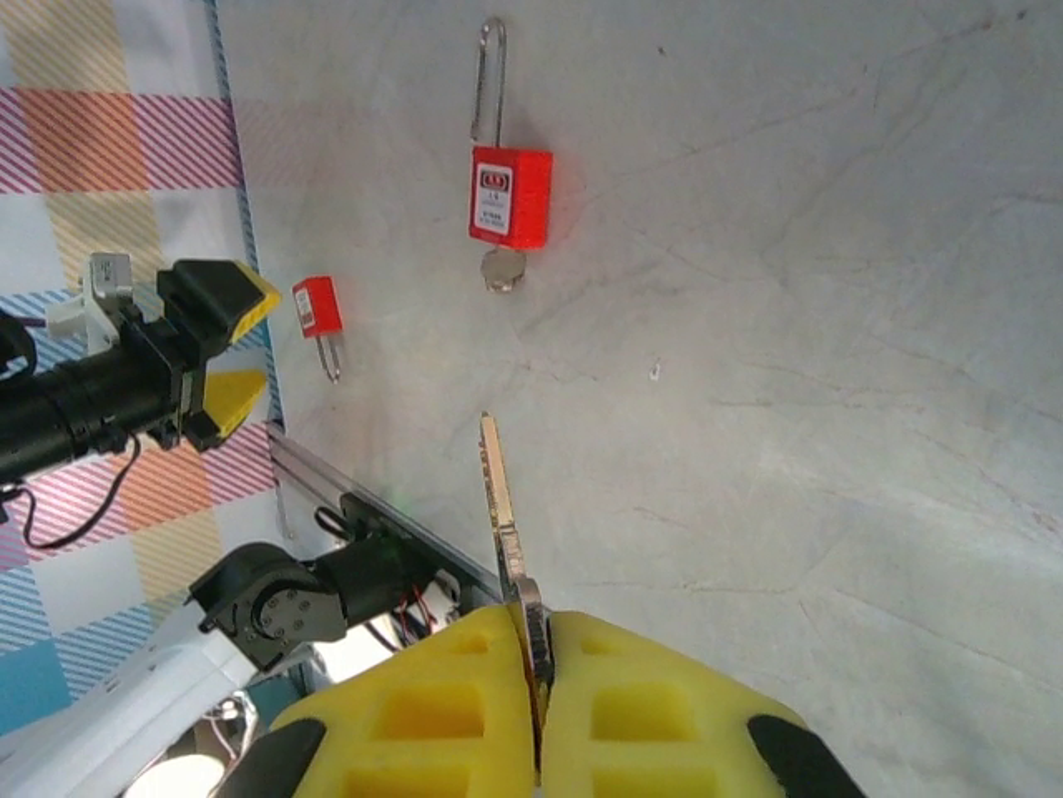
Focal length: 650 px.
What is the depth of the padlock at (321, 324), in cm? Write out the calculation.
Real size ≈ 9.2 cm
Opposite edges: (310, 278), (335, 382)
Size in pixels = √((335 - 310)² + (382 - 278)²) = 107 px
Distance = focal length × real size / size in pixels = 650 × 9.2 / 107 = 55.9 cm
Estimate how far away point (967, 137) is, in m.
0.182
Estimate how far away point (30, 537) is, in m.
0.637
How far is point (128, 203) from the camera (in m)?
0.633
